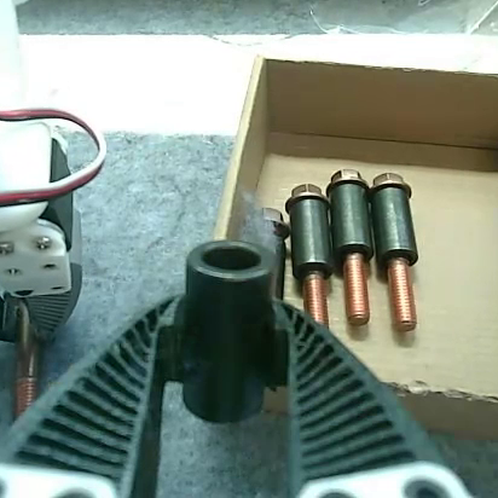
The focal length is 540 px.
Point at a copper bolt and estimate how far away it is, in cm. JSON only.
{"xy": [401, 293], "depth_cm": 22.9}
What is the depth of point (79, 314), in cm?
23.6
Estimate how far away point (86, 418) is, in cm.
8.5
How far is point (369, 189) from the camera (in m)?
0.259
